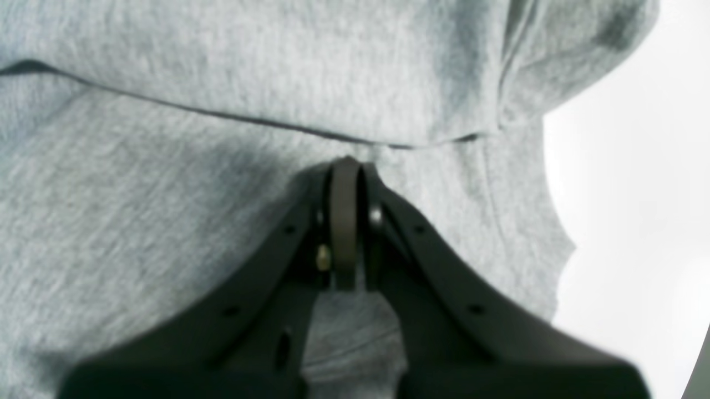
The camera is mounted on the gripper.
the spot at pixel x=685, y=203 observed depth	156 millimetres
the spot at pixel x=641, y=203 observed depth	152 millimetres
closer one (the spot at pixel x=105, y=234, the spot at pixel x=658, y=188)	the spot at pixel x=105, y=234
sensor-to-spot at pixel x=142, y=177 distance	98 millimetres
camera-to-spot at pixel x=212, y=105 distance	99 millimetres
